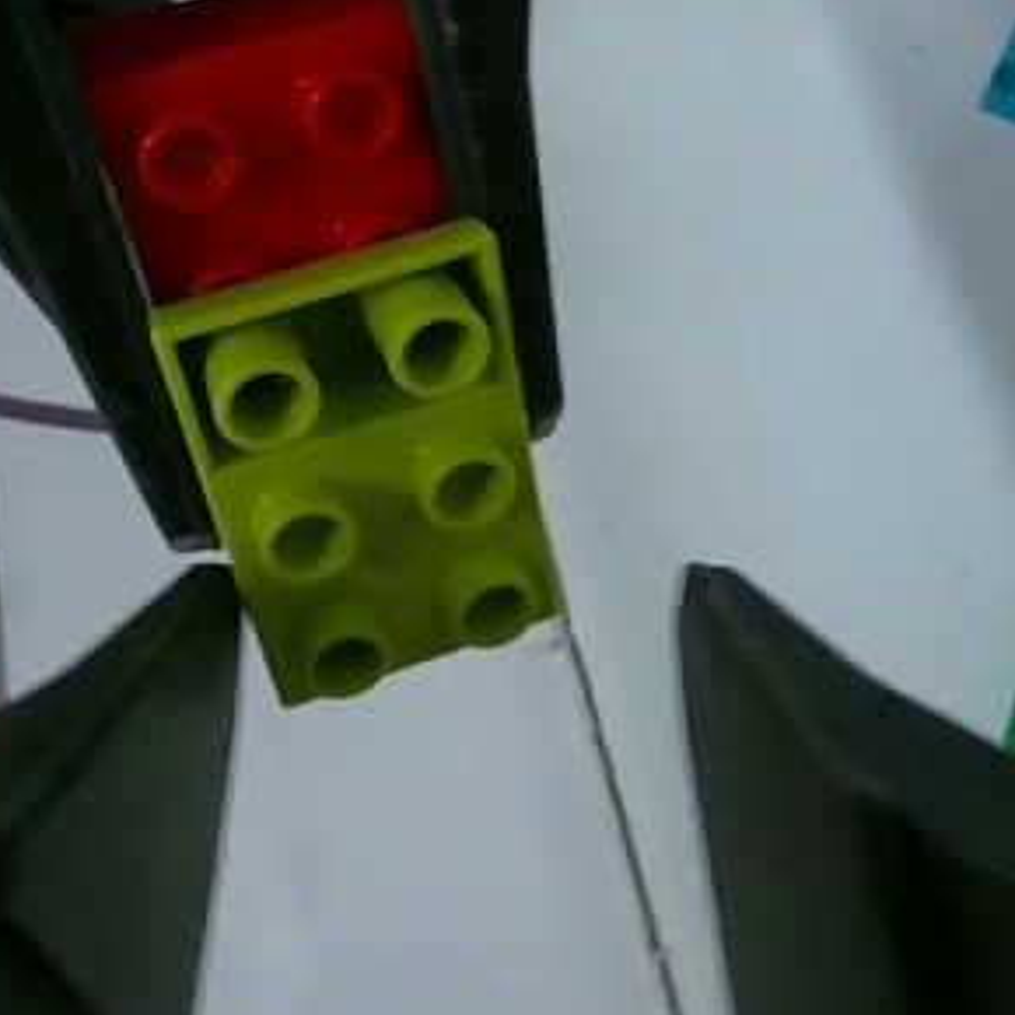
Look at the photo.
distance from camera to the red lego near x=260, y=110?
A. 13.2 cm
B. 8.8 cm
A. 13.2 cm
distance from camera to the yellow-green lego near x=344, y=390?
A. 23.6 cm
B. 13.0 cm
B. 13.0 cm
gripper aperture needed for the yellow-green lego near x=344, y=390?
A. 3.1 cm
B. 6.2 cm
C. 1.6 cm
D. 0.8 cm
A. 3.1 cm
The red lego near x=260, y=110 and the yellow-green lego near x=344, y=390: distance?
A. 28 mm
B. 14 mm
A. 28 mm
